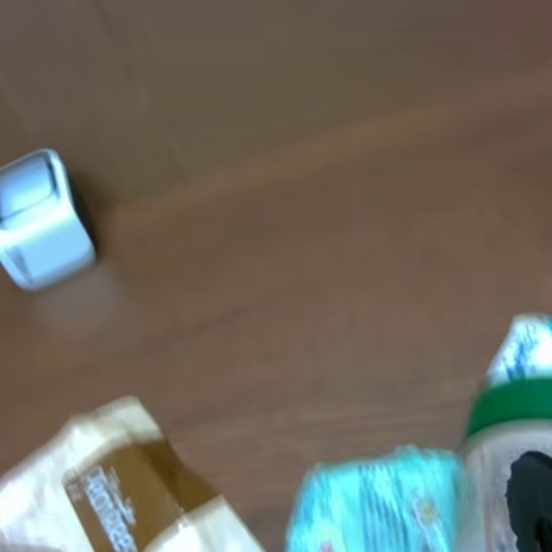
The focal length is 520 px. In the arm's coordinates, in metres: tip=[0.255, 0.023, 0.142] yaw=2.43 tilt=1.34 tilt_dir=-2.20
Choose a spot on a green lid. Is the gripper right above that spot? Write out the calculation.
Green lid: pixel (541, 399)
Going straight down, the gripper lands: below the picture
Gap right in the picture ≈ 0.074 m
Gap up in the picture ≈ 0.066 m
Picture right, in the arm's axes = (cos(yaw), sin(yaw)) = (cos(2.43), sin(2.43)) = (-0.757, 0.653)
Picture up, in the arm's axes = (-sin(yaw), cos(yaw)) = (-0.653, -0.757)
Move = gap right * picture right + gap up * picture up = 0.074 * (-0.757, 0.653) + 0.066 * (-0.653, -0.757) = (-0.099, -0.002) m
Target = tip + move = (0.255, 0.023) + (-0.099, -0.002) = (0.156, 0.021) m
Length of the move = sqrt((-0.099)^2 + (-0.002)^2) = 0.099 m
Lined up (within 0.02 m)? 0.099 >= 0.02, so no
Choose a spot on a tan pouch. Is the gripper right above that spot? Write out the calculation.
Tan pouch: pixel (103, 509)
Going straight down, the gripper lands: below the picture
Gap right in the picture ≈ -0.135 m
Gap up in the picture ≈ 0.083 m
Picture right, in the arm's axes = (cos(yaw), sin(yaw)) = (cos(2.43), sin(2.43)) = (-0.757, 0.653)
Picture up, in the arm's axes = (-sin(yaw), cos(yaw)) = (-0.653, -0.757)
Move = gap right * picture right + gap up * picture up = -0.135 * (-0.757, 0.653) + 0.083 * (-0.653, -0.757) = (0.048, -0.151) m
Target = tip + move = (0.255, 0.023) + (0.048, -0.151) = (0.303, -0.128) m
Length of the move = sqrt(0.048^2 + (-0.151)^2) = 0.158 m
Lined up (within 0.02 m)? 0.158 >= 0.02, so no
